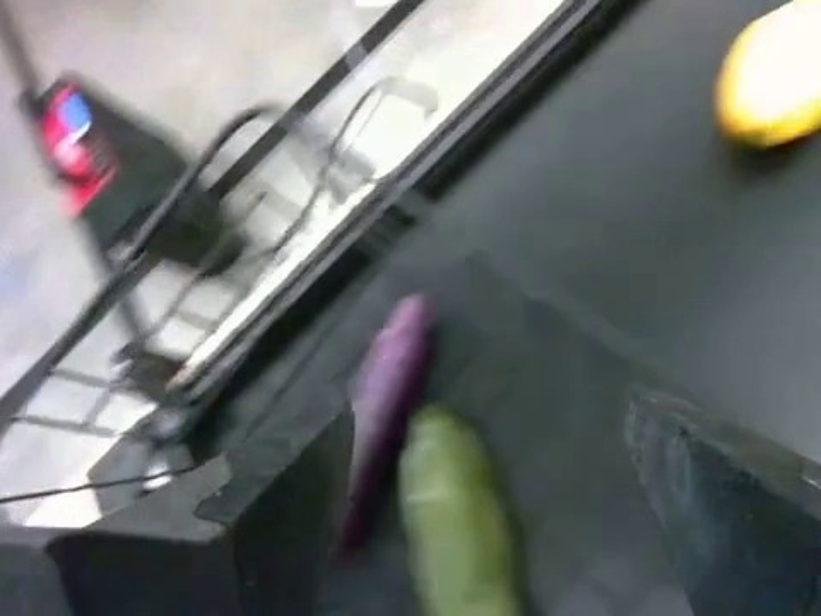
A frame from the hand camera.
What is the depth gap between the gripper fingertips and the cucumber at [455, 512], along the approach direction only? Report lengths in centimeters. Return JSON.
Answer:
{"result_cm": 11.3}
